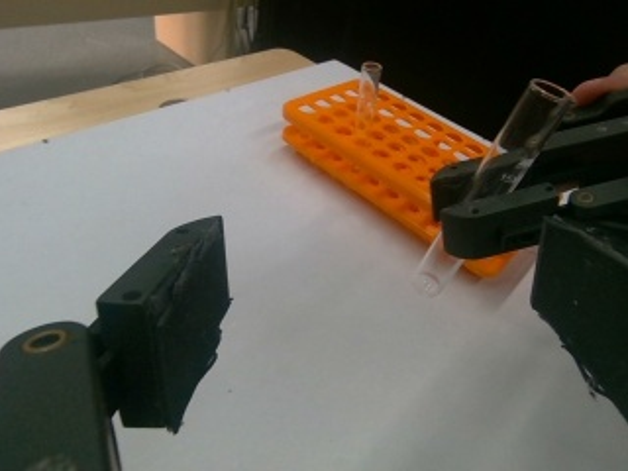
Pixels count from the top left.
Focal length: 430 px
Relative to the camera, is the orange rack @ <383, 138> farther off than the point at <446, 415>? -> yes
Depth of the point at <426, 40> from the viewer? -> 114.8 centimeters or so.
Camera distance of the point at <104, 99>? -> 48.3 centimeters, roughly.
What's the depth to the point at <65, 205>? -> Roughly 32.8 centimeters from the viewpoint.
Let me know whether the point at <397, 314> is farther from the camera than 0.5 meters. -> no
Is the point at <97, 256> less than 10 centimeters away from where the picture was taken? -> no
